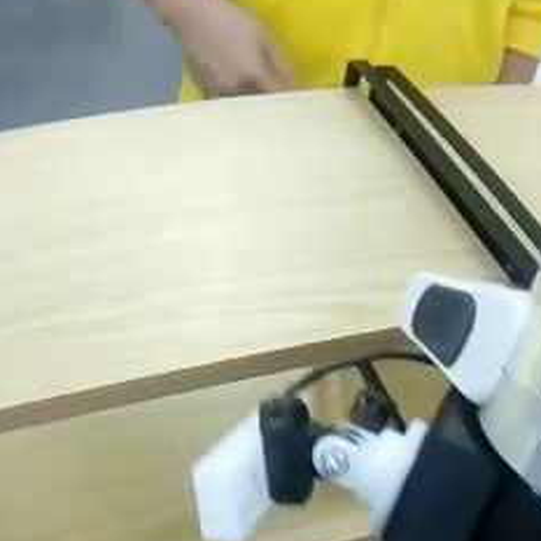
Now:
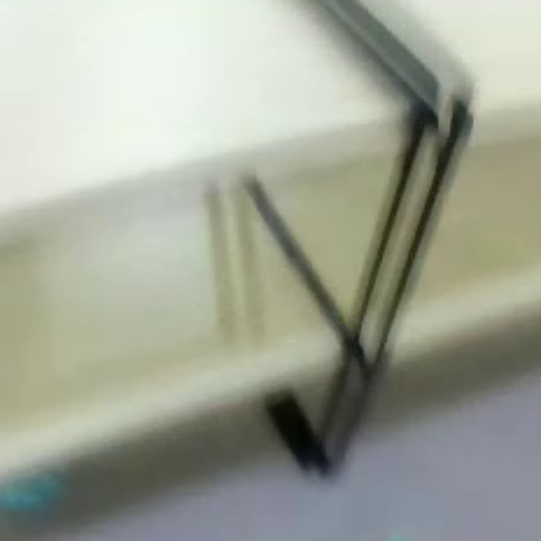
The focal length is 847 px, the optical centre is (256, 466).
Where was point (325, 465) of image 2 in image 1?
out of view
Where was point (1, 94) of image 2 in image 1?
[134, 260]
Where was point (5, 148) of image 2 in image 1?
[139, 313]
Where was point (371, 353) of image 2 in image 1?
hidden
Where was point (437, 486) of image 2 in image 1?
out of view
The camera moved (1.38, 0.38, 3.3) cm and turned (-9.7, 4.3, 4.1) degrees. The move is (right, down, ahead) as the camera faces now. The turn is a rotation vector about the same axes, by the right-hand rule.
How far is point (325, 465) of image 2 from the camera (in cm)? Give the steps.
Match in image 1: out of view, so can't triangulate
Depth: about 61.7 cm
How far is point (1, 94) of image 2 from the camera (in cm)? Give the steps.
Match in image 1: (134, 260)
Lens distortion: too large to triangulate
Depth: about 31.3 cm
